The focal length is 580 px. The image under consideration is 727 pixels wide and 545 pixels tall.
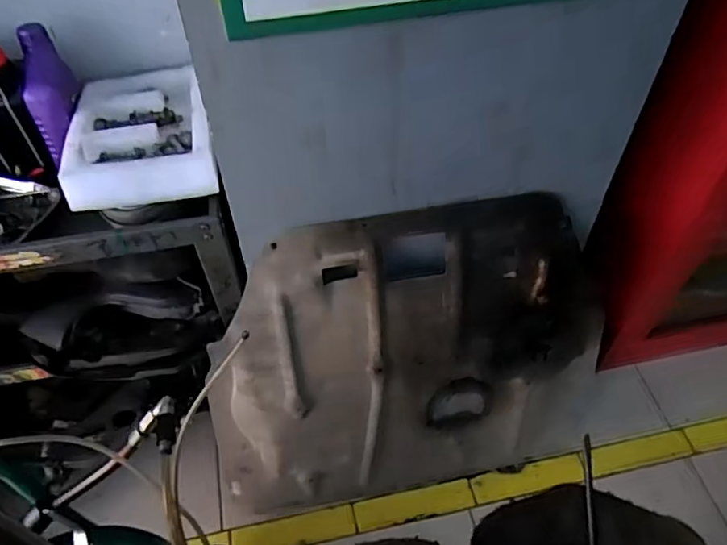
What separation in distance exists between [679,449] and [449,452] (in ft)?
2.140

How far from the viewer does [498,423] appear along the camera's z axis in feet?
4.292

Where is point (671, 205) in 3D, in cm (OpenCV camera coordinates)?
(62.0, -13.4, 116.8)

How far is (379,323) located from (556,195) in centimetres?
38.2

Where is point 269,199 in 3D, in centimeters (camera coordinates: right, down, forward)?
(-14.0, -10.9, 86.7)

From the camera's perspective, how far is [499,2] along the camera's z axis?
0.712 m

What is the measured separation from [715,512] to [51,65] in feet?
5.749

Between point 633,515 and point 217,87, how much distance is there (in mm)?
635

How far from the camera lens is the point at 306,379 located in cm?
113.3

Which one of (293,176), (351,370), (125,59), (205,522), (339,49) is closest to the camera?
(339,49)

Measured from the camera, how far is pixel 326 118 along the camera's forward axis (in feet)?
2.577

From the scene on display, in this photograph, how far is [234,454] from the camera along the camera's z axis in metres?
1.228

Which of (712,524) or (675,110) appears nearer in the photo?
(675,110)

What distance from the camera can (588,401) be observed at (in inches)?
54.45

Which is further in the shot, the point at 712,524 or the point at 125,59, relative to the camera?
the point at 712,524

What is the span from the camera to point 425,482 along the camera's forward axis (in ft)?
4.677

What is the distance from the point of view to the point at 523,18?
0.750 m

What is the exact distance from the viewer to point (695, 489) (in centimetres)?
147.4

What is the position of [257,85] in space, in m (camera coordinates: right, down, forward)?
(-0.131, -0.231, 0.720)

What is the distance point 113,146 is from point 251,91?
30.2cm

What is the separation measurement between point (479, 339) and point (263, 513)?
2.171ft

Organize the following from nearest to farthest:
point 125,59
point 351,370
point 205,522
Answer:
point 125,59
point 351,370
point 205,522

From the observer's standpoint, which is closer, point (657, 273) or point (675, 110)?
point (675, 110)
